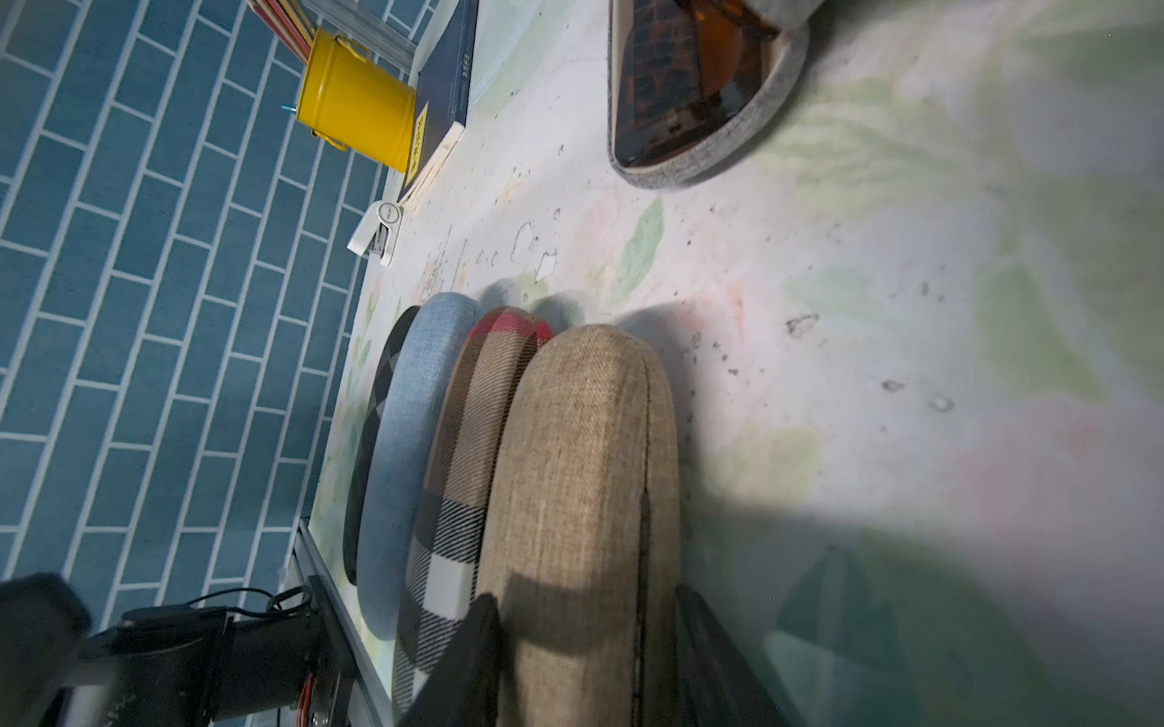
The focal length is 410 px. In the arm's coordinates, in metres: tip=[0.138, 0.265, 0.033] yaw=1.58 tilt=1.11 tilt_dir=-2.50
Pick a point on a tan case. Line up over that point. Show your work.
Tan case: at (566, 471)
Where the gripper would land: (588, 609)
Error right in the picture ≈ 0.007 m (as if seen from straight overhead; perspective puts the point's pixel left of the landing spot)
Error up in the picture ≈ 0.028 m
Picture right, in the arm's axes = (cos(yaw), sin(yaw)) = (cos(1.58), sin(1.58)) = (-0.009, 1.000)
Picture up, in the arm's axes = (-sin(yaw), cos(yaw)) = (-1.000, -0.009)
Move = error right · picture right + error up · picture up = 0.007 · (-0.009, 1.000) + 0.028 · (-1.000, -0.009) = (-0.028, 0.007) m
Goal = tip + move = (0.138, 0.265) + (-0.028, 0.007) = (0.110, 0.272) m
Distance to move = √((-0.028)² + 0.007²) = 0.029 m
Already lined up (within 0.02 m)? 0.029 ≥ 0.02, so no
